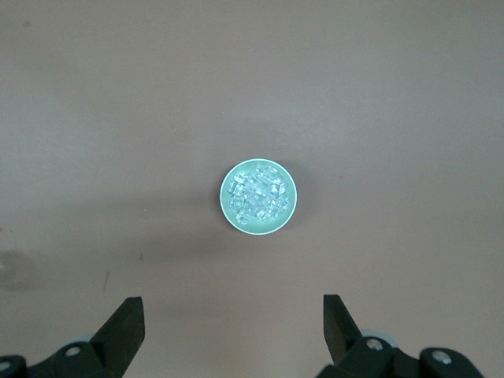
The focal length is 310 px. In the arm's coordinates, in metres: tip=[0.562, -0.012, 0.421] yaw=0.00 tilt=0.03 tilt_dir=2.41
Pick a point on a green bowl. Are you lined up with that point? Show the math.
Green bowl: pixel (259, 196)
Going straight down, the gripper lands at: (250, 201)
Offset right in the picture ≈ 0.017 m
Offset up in the picture ≈ 0.010 m
Picture right, in the arm's axes = (cos(yaw), sin(yaw)) = (cos(0.00), sin(0.00)) = (1.000, 0.000)
Picture up, in the arm's axes = (-sin(yaw), cos(yaw)) = (0.000, 1.000)
Move = offset right * picture right + offset up * picture up = 0.017 * (1.000, 0.000) + 0.010 * (0.000, 1.000) = (0.017, 0.010) m
Goal = tip + move = (0.562, -0.012) + (0.017, 0.010) = (0.579, -0.002) m
Distance to move = sqrt(0.017^2 + 0.010^2) = 0.01972 m
Lined up (within 0.02 m)? 0.01972 < 0.02, so yes
